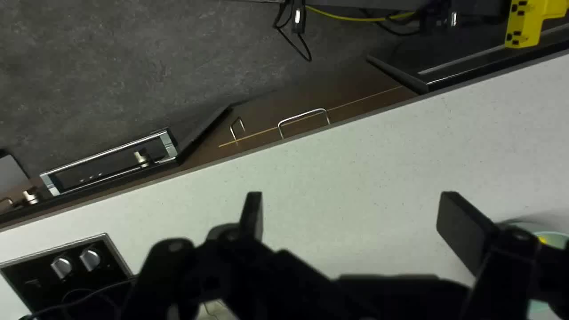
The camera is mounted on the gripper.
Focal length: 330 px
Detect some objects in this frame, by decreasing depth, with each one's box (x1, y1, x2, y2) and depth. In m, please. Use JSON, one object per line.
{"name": "dark brown drawer cabinet", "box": [184, 61, 416, 168], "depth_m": 0.813}
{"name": "yellow plastic part", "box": [505, 0, 569, 48], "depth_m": 0.450}

